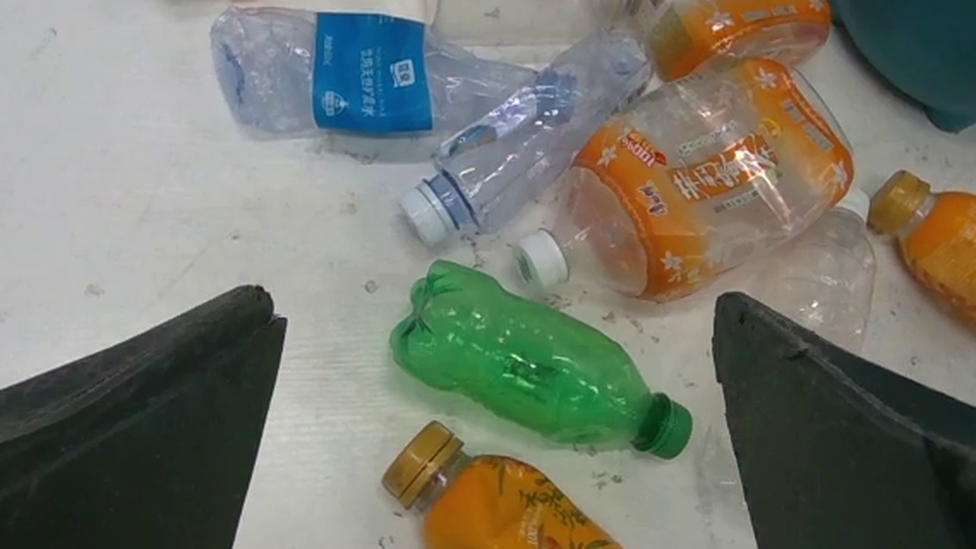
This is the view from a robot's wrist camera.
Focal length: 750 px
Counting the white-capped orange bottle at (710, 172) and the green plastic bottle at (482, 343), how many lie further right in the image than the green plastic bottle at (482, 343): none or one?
One

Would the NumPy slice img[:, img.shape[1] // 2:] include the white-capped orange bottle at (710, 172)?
Yes

